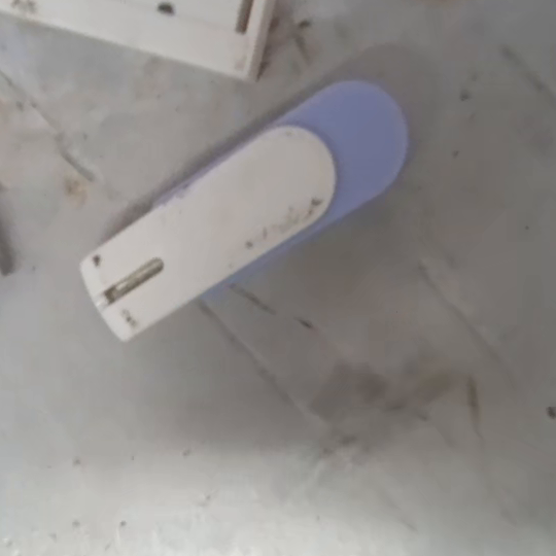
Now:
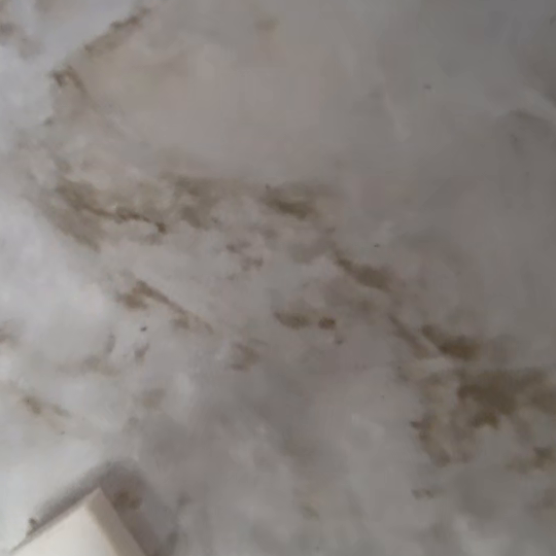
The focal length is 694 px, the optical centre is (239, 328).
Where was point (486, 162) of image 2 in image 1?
out of view
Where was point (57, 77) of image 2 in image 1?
out of view
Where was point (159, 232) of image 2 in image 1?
out of view
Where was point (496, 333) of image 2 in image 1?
out of view
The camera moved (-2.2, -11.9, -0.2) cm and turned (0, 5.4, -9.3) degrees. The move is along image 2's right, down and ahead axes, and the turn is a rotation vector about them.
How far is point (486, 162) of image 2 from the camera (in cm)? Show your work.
In image 1: out of view, so can't triangulate
Estimated depth ≈ 10.2 cm
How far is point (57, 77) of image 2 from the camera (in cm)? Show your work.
In image 1: out of view, so can't triangulate
Estimated depth ≈ 10.9 cm
